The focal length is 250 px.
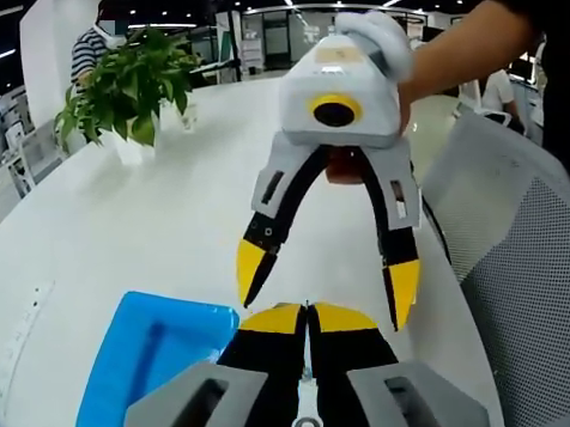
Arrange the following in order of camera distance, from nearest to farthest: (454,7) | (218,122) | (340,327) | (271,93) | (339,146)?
(340,327) < (339,146) < (218,122) < (271,93) < (454,7)

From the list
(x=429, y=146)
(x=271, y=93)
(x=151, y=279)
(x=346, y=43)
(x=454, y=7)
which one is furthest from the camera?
(x=454, y=7)

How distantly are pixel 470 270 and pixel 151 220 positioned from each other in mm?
503

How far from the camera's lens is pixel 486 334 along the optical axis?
0.641 ft

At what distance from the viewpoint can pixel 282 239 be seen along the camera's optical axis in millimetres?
180

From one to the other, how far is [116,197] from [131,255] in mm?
210

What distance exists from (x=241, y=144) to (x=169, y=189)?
0.23 m

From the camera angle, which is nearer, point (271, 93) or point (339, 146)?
point (339, 146)

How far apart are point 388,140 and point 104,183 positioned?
2.102 ft

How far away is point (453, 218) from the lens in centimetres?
31.8

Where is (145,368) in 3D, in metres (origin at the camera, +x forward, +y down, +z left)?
(0.188, 0.157, 0.140)

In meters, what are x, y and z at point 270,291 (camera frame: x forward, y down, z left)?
(0.266, 0.084, 0.017)

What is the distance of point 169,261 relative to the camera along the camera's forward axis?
310 millimetres

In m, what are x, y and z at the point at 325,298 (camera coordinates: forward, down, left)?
(0.251, 0.089, -0.040)

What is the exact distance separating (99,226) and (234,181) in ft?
0.92

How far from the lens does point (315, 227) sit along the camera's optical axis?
33.9cm

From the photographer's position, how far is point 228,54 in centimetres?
159.1

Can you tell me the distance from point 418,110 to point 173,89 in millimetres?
3984

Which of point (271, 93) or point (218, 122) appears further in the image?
point (271, 93)

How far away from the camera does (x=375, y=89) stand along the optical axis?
110 millimetres

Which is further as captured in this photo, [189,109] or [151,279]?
[189,109]

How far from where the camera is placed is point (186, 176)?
494 mm

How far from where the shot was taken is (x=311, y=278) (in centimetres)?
27.4
